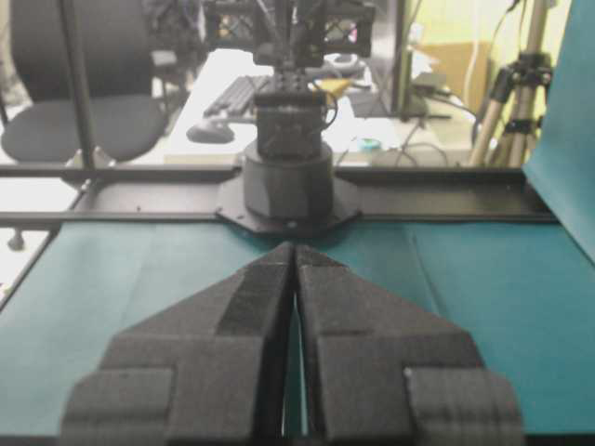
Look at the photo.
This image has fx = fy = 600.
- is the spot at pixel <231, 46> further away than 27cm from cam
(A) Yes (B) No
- (A) Yes
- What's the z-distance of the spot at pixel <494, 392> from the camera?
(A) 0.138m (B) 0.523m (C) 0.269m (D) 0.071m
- (D) 0.071m
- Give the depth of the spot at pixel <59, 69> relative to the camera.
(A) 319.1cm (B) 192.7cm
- (B) 192.7cm
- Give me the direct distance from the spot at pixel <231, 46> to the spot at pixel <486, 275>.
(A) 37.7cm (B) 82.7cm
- (A) 37.7cm
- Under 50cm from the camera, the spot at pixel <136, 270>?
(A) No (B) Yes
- (A) No
